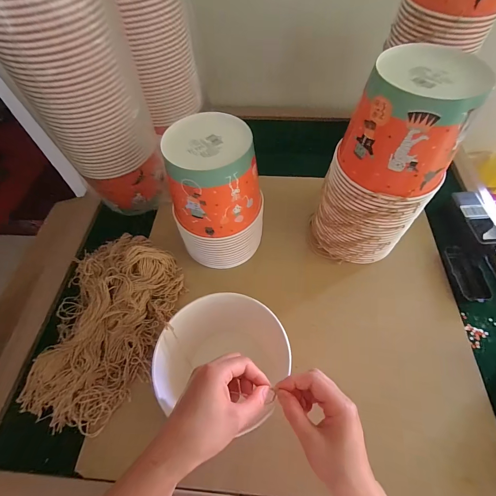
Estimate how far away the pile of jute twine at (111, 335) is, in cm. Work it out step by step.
Edges: (142, 236), (56, 431)
Physical span ≈ 35.4 cm
Apparent span = √((142 - 56)² + (431 - 236)²) = 213 px
Focal length ≈ 280 px
Distance = focal length × physical span / apparent span = 280 × 35.4 / 213 = 46.5 cm
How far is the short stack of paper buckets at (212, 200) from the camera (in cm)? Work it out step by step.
Edges: (201, 112), (228, 268)
Physical span ≈ 27.1 cm
Apparent span = √((228 - 201)² + (268 - 112)²) = 158 px
Distance = focal length × physical span / apparent span = 280 × 27.1 / 158 = 48.0 cm
